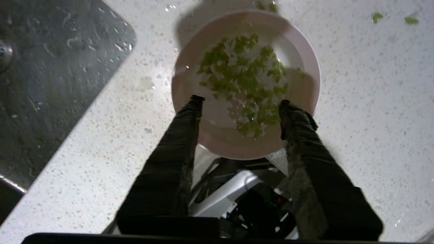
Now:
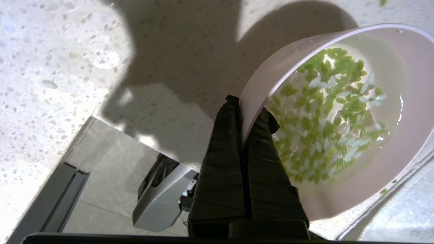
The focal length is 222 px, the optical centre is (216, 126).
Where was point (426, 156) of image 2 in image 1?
out of view
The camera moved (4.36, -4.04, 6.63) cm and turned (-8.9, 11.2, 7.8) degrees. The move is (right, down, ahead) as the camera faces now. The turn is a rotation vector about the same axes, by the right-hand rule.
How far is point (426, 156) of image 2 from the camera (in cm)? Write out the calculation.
Match in image 1: out of view, so can't triangulate
Estimated depth ≈ 25.2 cm
